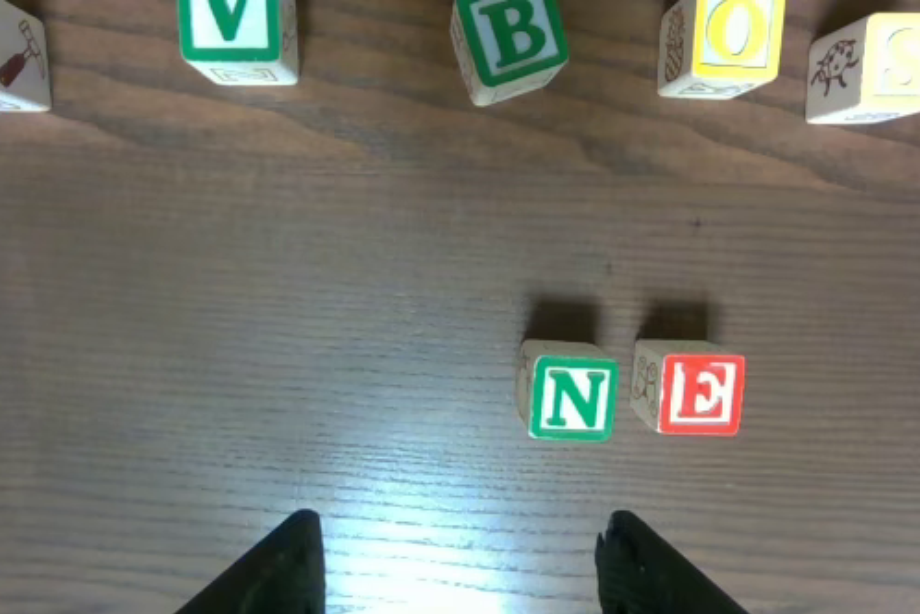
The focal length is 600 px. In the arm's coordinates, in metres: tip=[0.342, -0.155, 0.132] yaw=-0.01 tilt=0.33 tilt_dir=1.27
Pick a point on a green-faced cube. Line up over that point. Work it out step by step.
Green-faced cube: at (508, 30)
Spot straight below the gripper: (419, 368)
Gap right in the image ≈ 0.027 m
Gap up in the image ≈ 0.115 m
Image right, in the arm's axes = (cos(yaw), sin(yaw)) = (cos(-0.01), sin(-0.01)) = (1.000, -0.010)
Image up, in the arm's axes = (-sin(yaw), cos(yaw)) = (0.010, 1.000)
Move = gap right × image right + gap up × image up = 0.027 × (1.000, -0.010) + 0.115 × (0.010, 1.000) = (0.028, 0.115) m
Goal = tip + move = (0.342, -0.155) + (0.028, 0.115) = (0.370, -0.040) m
Length of the move = √(0.028² + 0.115²) = 0.118 m
Lined up before moving (within 0.02 m)? 0.118 ≥ 0.02, so no
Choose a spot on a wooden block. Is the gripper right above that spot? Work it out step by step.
Wooden block: at (688, 376)
Spot straight below the gripper: (419, 368)
Gap right in the image ≈ 0.094 m
Gap up in the image ≈ 0.003 m
Image right, in the arm's axes = (cos(yaw), sin(yaw)) = (cos(-0.01), sin(-0.01)) = (1.000, -0.010)
Image up, in the arm's axes = (-sin(yaw), cos(yaw)) = (0.010, 1.000)
Move = gap right × image right + gap up × image up = 0.094 × (1.000, -0.010) + 0.003 × (0.010, 1.000) = (0.094, 0.002) m
Goal = tip + move = (0.342, -0.155) + (0.094, 0.002) = (0.436, -0.153) m
Length of the move = √(0.094² + 0.002²) = 0.094 m
Lined up (within 0.02 m)? 0.094 ≥ 0.02, so no
